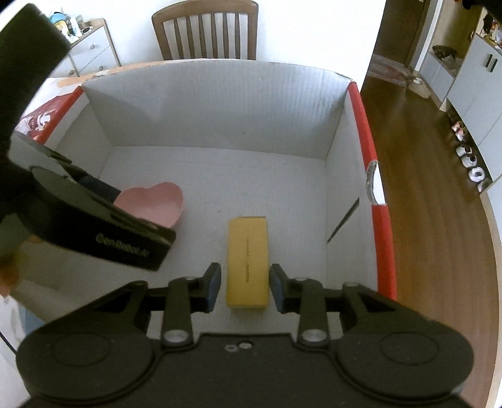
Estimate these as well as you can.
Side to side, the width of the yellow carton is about 3.0 cm.
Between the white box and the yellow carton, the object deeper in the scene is the white box.
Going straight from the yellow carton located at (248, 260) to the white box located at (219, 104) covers 14.5 cm.
